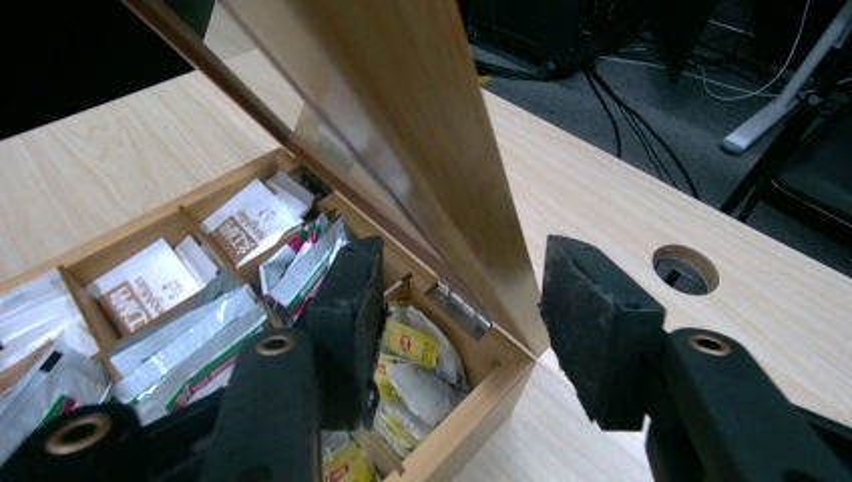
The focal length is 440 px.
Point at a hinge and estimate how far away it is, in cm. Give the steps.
Position in the image: (449, 298)
Edges: (434, 288), (486, 332)
Size in pixels = √((486 - 434)² + (332 - 288)²) = 68 px
Real size ≈ 3.6 cm
Depth = focal length · real size / size in pixels = 440 · 3.6 / 68 = 23.3 cm
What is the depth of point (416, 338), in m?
0.24
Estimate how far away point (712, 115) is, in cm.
157.5
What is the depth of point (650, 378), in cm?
7.1
